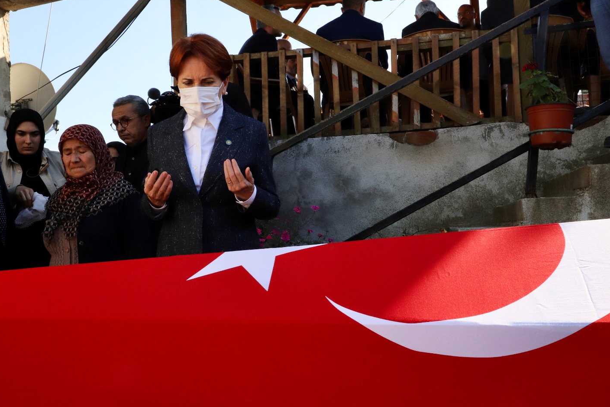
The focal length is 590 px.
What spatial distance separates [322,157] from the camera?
4.91 m

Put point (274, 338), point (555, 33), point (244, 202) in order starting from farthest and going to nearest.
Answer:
point (555, 33) → point (244, 202) → point (274, 338)

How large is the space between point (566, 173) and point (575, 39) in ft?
4.62

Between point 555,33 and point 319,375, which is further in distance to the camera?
point 555,33

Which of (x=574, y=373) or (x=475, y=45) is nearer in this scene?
(x=574, y=373)

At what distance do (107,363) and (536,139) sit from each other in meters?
3.03

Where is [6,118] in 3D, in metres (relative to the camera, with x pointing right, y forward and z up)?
(-3.31, 6.55, 0.94)

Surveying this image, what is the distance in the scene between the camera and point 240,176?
199cm

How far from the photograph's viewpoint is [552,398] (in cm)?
108

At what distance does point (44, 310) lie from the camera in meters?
1.54

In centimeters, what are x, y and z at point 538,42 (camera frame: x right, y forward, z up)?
(157, 393, 108)

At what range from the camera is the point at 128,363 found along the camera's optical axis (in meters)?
1.38

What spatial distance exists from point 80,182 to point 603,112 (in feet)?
9.77

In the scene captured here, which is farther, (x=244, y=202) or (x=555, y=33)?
(x=555, y=33)

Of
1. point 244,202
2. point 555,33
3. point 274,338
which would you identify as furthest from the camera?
point 555,33

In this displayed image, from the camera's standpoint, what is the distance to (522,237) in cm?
135

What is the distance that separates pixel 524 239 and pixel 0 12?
6755 mm

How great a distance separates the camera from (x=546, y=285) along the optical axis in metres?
1.20

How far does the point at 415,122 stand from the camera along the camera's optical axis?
4.97 m

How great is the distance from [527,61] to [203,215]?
366 centimetres

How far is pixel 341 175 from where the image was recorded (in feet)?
15.9

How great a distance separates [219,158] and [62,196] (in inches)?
39.5

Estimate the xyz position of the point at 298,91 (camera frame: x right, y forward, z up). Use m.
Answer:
(-0.06, 5.17, 0.99)
